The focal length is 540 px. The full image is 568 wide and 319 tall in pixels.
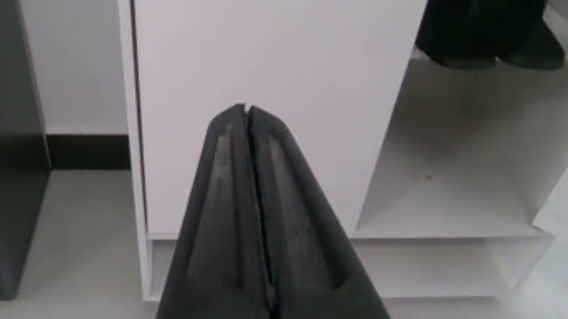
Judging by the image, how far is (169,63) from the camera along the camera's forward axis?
0.48 m

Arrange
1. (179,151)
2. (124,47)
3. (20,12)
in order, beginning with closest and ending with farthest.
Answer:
(124,47)
(179,151)
(20,12)

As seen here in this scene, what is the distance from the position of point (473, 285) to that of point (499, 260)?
51 millimetres

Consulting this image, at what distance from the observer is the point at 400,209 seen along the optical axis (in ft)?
2.41

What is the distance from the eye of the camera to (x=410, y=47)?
51.0 cm

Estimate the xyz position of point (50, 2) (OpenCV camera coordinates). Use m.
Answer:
(-0.312, -0.210, 0.694)

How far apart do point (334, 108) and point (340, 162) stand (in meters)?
0.08

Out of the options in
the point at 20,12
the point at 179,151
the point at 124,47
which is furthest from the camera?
the point at 20,12

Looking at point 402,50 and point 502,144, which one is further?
point 502,144

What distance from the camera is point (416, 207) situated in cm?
74.0

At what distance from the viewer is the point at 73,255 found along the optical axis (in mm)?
773

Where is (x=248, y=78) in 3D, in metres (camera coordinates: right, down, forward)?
(-0.034, -0.074, 0.503)

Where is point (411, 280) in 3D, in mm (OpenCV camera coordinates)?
(173, 167, 807)

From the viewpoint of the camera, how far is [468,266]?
32.57 inches

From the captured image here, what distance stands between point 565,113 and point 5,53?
666mm

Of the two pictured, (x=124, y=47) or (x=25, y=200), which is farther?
(x=25, y=200)

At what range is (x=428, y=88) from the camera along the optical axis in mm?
892

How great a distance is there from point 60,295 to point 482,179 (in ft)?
1.95

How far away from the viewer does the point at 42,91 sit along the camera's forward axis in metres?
0.79

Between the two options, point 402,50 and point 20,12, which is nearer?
point 402,50

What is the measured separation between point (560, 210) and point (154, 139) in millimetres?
481

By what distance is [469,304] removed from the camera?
82.0cm

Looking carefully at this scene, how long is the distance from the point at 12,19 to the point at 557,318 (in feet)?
2.73
